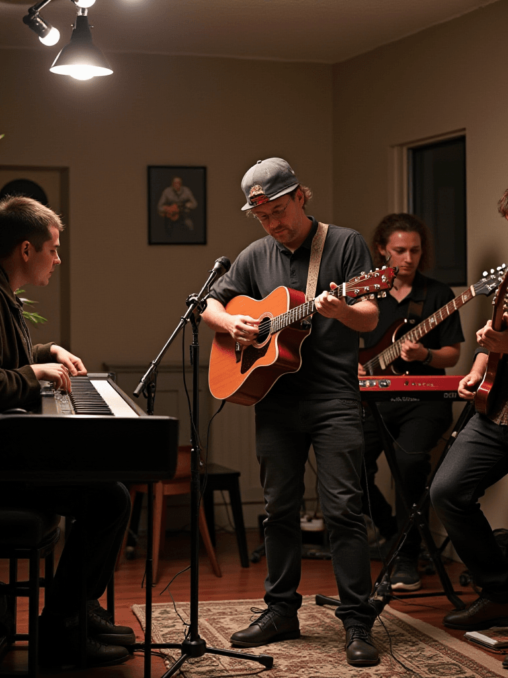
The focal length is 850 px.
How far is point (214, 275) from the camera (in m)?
2.602
